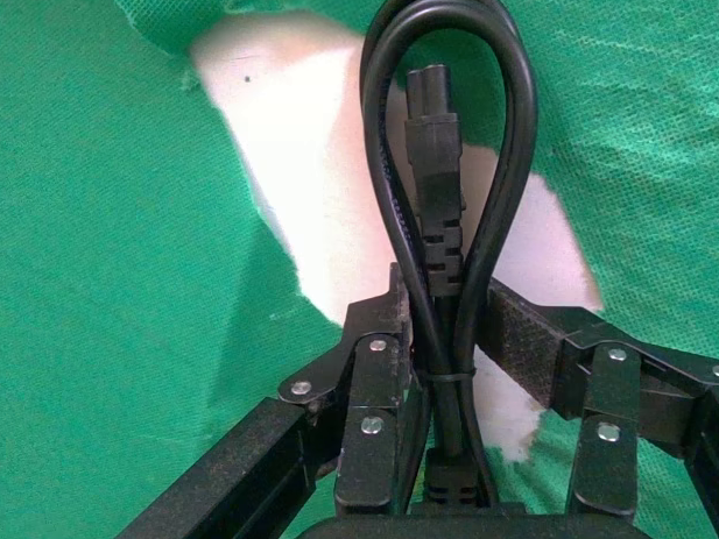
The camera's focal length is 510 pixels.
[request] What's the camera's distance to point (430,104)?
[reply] Roughly 126 millimetres
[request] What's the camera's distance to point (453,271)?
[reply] Roughly 134 millimetres
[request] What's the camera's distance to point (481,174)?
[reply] Roughly 139 millimetres
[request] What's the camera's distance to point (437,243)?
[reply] Roughly 133 millimetres
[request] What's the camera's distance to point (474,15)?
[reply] Roughly 115 millimetres
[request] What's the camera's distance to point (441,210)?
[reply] Roughly 131 millimetres
